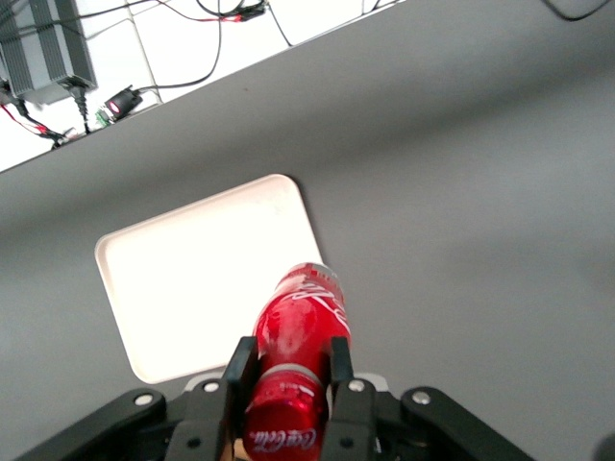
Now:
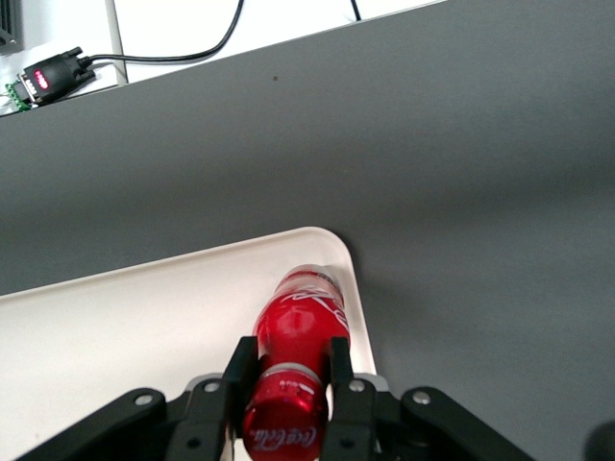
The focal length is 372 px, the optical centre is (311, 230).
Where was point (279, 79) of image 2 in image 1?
[249, 89]
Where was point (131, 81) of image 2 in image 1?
[164, 101]
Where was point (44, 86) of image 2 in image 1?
[117, 111]
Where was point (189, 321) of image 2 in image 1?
[218, 233]
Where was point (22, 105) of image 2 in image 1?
[106, 123]
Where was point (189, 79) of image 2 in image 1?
[197, 96]
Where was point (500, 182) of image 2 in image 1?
[377, 137]
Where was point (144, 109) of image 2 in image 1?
[174, 118]
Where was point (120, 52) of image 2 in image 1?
[154, 83]
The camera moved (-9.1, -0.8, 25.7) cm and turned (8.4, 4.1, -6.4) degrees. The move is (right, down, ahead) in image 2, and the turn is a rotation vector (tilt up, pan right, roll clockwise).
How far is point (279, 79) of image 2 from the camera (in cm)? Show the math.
Same point in image 1: (249, 89)
Lens distortion: small
With the camera's turn undone = (249, 89) rotated by (-8.4, -4.1, 6.4) degrees = (237, 140)
Parallax in y = 140 − 79 = 61 px
Pixels from centre = 140 − 230 = -90 px
Depth = (focal length × move down − pixels from centre × move ahead) / parallax = (372 × (-0.8) − (-90) × 25.7) / 61 = (-297.6 − (-2313)) / 61 = 2015.4 / 61 = 33.0 cm
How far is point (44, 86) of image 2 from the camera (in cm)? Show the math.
Same point in image 1: (117, 111)
Lens distortion: small
With the camera's turn undone = (117, 111) rotated by (-8.4, -4.1, 6.4) degrees = (102, 143)
Parallax in x = 102 − 44 = 58 px
Pixels from centre = 102 − 311 = -209 px
Depth = (focal length × move right − pixels from centre × move ahead) / parallax = (372 × (-9.1) − (-209) × 25.7) / 58 = (-3385.2 − (-5371.3)) / 58 = 1986.1 / 58 = 34.2 cm
